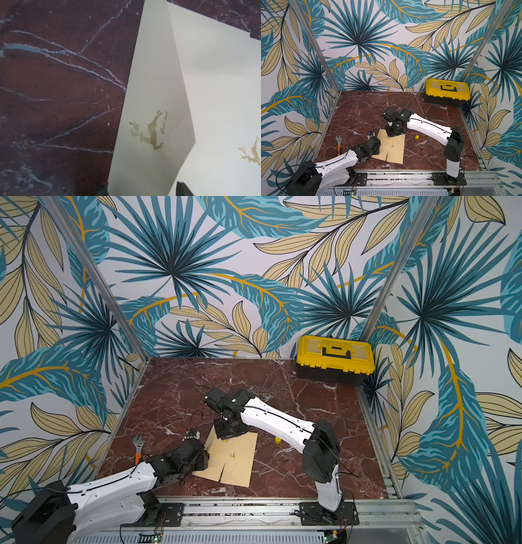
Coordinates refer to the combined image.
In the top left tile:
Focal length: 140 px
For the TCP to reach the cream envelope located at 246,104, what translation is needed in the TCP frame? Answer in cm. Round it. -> 10 cm right, 3 cm up and 7 cm forward
